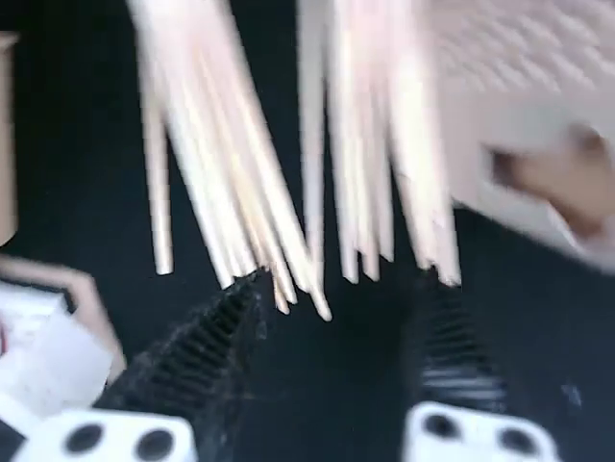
distance from camera to the loose wooden chopsticks seen at column 241, row 184?
a: 5.1 inches b: 9.7 inches c: 18.6 inches
=> b
From the camera, how far is the point at column 373, row 180?
a: 28.4 inches b: 17.2 inches c: 6.3 inches d: 10.4 inches
=> d
distance camera the point at column 352, row 167
a: 10.2 inches b: 15.6 inches
=> a
Depth order question: does the point at column 504, row 266 come after the point at column 26, row 135 going away from the camera?
a: Yes b: No
=> a
what depth is the point at column 275, row 191 at
a: 15.3 inches b: 9.9 inches c: 23.7 inches
=> b
Verify: the point at column 329, row 375 has smaller depth from the camera than the point at column 18, row 132.
a: No b: Yes
=> a
